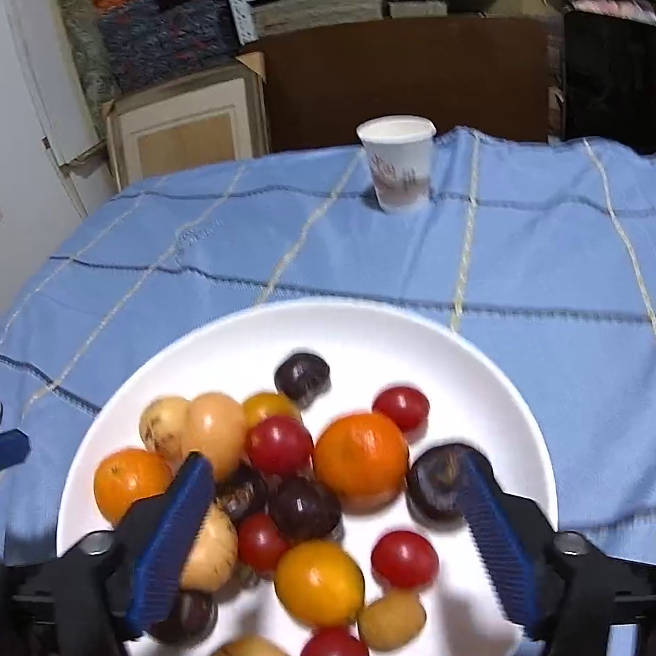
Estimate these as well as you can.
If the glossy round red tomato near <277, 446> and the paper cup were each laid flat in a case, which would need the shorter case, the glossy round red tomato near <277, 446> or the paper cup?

the glossy round red tomato

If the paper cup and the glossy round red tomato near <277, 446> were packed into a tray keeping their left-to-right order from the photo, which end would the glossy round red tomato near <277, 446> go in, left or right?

left

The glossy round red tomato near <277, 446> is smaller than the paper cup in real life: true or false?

true

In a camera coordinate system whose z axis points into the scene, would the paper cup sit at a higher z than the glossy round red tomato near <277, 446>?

yes

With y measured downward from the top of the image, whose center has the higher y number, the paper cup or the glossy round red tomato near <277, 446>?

the glossy round red tomato

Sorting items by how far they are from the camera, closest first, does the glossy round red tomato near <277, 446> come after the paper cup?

no

